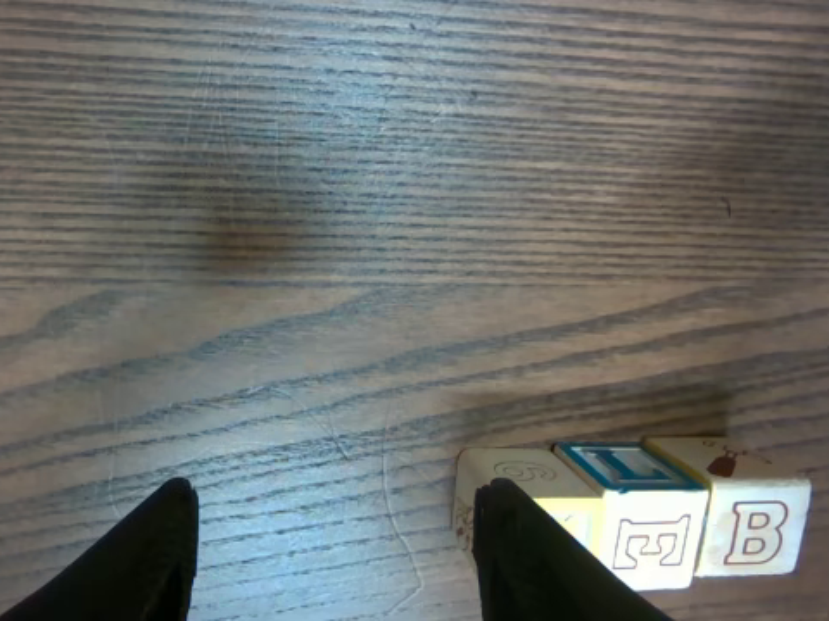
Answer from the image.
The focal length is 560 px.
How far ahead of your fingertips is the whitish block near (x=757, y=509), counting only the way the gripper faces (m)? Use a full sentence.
Depth-wise, along the approach, the whitish block near (x=757, y=509) lies in front of the fingers by 0.042 metres.
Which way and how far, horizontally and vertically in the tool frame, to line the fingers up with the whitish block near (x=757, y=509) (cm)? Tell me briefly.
Move 11.7 centimetres to the right and 4.3 centimetres down.
